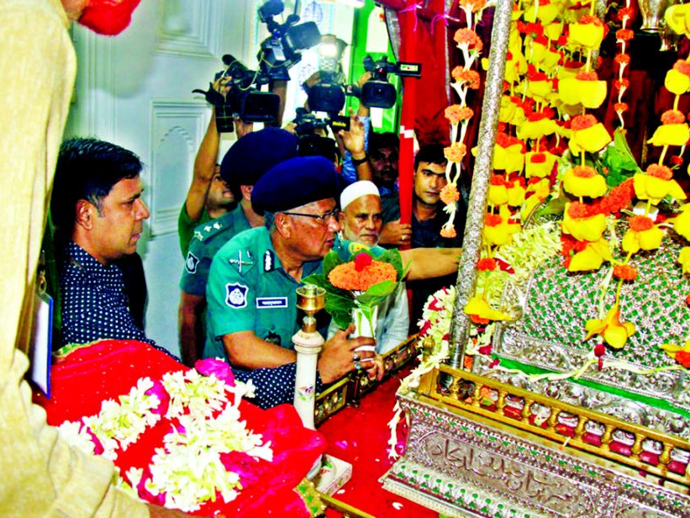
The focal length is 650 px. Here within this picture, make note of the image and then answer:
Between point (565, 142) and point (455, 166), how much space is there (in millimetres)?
872

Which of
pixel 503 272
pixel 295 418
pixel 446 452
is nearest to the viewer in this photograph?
pixel 295 418

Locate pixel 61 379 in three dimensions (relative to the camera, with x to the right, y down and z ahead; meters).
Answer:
(-0.78, 0.33, 1.82)

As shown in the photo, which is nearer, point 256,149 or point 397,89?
point 256,149

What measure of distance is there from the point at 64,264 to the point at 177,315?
689 millimetres

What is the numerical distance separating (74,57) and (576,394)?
213 centimetres

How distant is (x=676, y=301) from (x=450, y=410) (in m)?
0.97

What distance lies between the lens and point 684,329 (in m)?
2.41

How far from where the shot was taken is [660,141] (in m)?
2.15

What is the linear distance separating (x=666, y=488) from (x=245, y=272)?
1890 millimetres

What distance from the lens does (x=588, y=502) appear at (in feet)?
6.99

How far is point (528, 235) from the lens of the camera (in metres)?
2.85

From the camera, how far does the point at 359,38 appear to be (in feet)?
11.1

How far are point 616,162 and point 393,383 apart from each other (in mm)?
1460

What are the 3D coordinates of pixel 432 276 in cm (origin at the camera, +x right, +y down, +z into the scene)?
(53, 10, 392)

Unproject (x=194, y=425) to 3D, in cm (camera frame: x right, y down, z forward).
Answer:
(-41, 45, 177)

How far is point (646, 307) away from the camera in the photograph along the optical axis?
2489 millimetres

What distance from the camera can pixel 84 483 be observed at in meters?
0.96

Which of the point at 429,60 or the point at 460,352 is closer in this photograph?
the point at 460,352

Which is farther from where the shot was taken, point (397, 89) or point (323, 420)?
point (397, 89)

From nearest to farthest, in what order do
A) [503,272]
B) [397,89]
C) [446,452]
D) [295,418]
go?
[295,418], [446,452], [503,272], [397,89]

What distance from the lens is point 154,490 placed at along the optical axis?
5.17 ft

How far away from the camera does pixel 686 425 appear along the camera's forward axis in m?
2.28
